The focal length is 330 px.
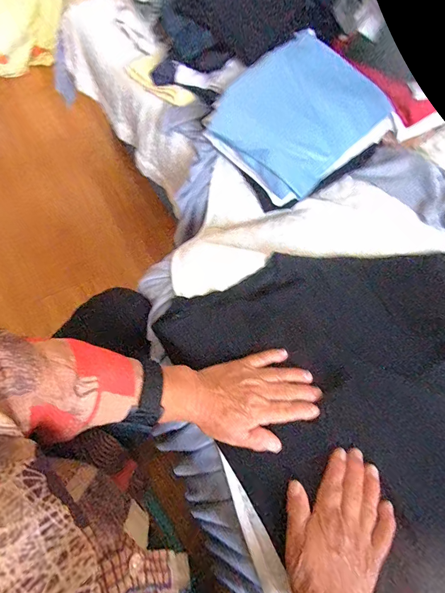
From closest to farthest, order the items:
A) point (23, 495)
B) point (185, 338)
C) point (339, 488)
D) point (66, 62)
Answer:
1. point (23, 495)
2. point (339, 488)
3. point (185, 338)
4. point (66, 62)

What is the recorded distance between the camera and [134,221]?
45.81 inches

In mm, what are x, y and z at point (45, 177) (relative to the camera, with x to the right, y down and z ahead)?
(-625, -419, 1154)

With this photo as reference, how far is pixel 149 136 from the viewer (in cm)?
73.2

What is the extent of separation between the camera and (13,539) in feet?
0.589

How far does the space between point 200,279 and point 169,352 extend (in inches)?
4.25

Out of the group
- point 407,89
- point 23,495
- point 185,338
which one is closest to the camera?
point 23,495

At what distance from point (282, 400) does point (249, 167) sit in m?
0.367

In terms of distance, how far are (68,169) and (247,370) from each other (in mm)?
1095

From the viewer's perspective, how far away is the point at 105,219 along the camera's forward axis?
3.828 feet

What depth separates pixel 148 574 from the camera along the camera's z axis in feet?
0.837

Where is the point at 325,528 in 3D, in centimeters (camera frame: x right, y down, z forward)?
(10.1, 22.7, 32.0)

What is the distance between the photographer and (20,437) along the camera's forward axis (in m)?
0.240

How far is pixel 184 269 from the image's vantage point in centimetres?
47.1

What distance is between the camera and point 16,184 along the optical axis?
113.0 centimetres

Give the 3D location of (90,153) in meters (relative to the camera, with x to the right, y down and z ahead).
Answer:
(-0.464, -0.503, 1.154)

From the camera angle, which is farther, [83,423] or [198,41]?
[198,41]

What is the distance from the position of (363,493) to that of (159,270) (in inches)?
14.72

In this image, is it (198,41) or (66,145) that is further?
(66,145)

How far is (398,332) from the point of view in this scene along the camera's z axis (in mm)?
455

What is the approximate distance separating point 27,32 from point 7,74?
0.194m

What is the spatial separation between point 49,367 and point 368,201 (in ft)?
1.766

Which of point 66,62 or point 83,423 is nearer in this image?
point 83,423
